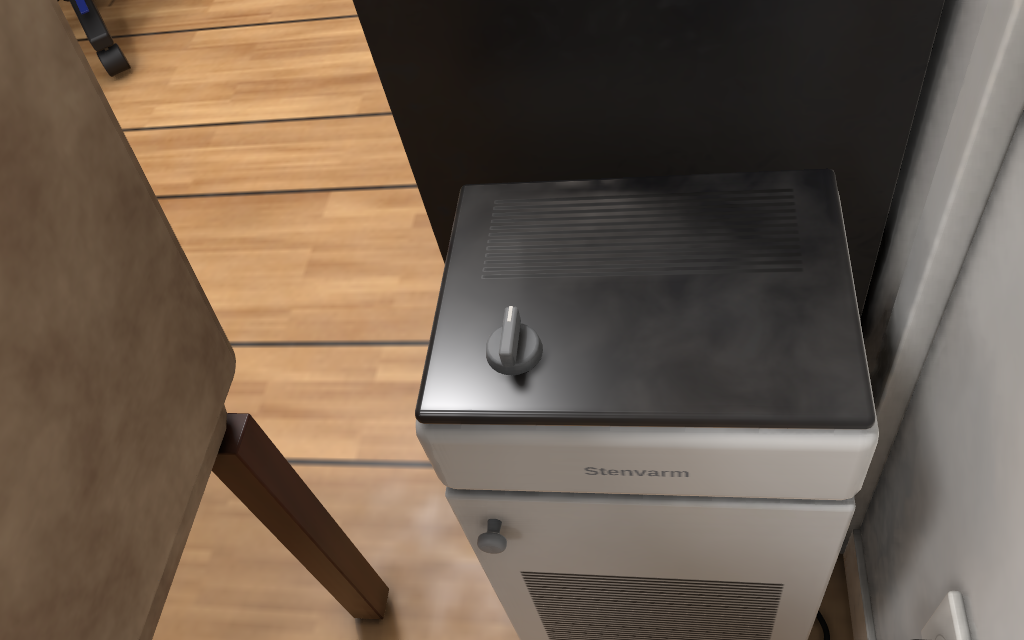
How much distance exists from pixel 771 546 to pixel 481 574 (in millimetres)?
464

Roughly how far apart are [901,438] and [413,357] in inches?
25.67

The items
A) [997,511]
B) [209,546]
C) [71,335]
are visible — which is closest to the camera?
[71,335]

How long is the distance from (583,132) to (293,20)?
4.209 feet

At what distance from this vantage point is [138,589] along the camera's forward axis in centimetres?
47.5

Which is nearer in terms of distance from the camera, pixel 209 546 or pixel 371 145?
pixel 209 546

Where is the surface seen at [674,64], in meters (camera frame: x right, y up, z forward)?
(0.112, 0.177, 0.584)

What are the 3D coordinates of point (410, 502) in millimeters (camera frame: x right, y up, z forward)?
(-123, -221, 1021)

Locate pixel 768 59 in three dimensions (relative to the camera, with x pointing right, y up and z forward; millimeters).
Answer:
(174, 177, 573)

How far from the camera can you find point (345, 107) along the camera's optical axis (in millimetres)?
1519

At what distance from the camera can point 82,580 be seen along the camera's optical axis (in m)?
0.420

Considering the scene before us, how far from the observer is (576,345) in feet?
1.613

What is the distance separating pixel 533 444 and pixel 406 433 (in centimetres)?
62.1

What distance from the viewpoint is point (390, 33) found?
1.933ft

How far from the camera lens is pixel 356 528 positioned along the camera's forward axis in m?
1.012

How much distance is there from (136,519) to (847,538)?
2.264ft

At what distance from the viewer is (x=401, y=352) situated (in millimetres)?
1162

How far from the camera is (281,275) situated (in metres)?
1.290

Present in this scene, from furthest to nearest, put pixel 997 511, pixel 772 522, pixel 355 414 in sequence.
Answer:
pixel 355 414, pixel 772 522, pixel 997 511

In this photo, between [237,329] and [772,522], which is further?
[237,329]

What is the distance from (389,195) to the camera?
1.359 metres

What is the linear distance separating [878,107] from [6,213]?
1.765 ft

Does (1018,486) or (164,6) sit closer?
(1018,486)
